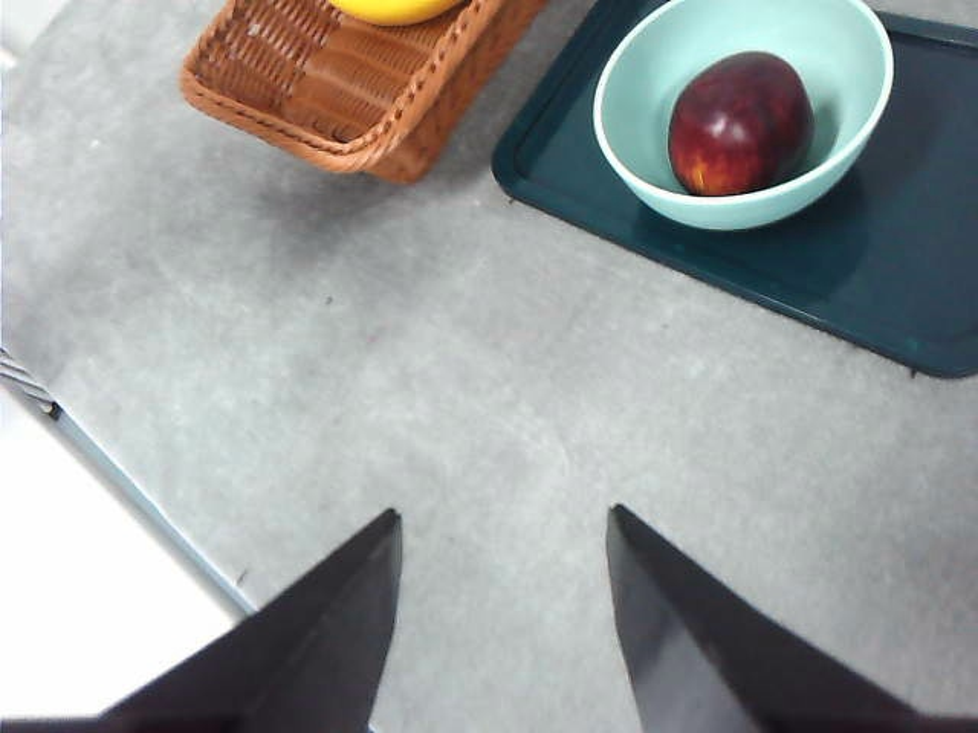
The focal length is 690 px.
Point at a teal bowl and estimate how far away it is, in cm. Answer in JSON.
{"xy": [734, 199], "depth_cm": 27.3}
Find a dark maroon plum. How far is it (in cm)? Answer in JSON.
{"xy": [740, 121], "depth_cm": 28.7}
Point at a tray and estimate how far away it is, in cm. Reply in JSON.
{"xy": [902, 274], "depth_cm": 29.5}
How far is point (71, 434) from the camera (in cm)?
44.8
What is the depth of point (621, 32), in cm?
40.1
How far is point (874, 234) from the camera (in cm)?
30.6
